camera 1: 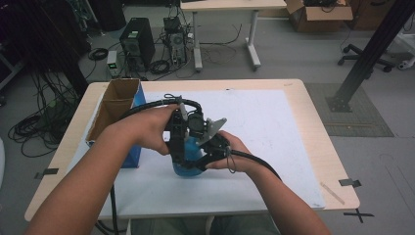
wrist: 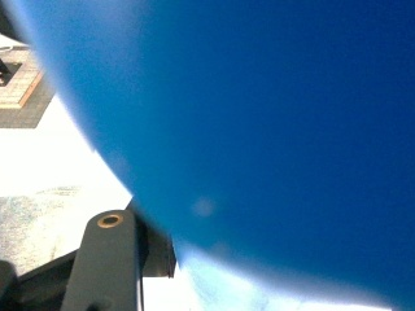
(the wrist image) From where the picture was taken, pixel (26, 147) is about 119.2 centimetres away.
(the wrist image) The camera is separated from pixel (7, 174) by 110.8 centimetres.
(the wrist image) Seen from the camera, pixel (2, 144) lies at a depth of 120.4 centimetres.
